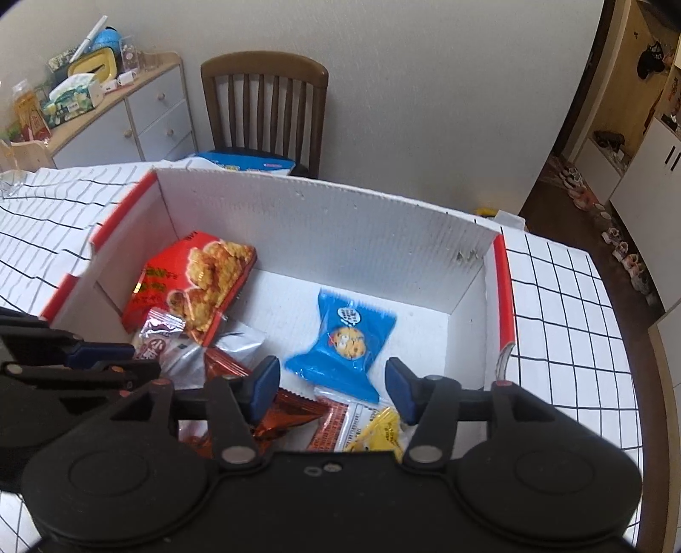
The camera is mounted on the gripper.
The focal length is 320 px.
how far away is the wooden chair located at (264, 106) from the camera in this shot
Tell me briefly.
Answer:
It's 35.6 inches away.
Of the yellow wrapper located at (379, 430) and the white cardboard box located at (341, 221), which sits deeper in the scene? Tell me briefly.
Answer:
The more distant is the white cardboard box.
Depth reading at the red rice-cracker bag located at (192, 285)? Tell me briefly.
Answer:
8.5 inches from the camera.
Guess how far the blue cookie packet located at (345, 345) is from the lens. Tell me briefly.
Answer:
Maybe 8.9 inches.
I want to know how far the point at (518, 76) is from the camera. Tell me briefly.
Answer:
Around 26.6 inches.
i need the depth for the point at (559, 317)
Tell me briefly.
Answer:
The camera is 11.6 inches from the point at (559, 317).
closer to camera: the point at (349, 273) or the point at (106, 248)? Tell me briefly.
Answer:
That would be the point at (106, 248).
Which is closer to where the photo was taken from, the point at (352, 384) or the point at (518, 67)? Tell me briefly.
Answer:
The nearer one is the point at (352, 384).
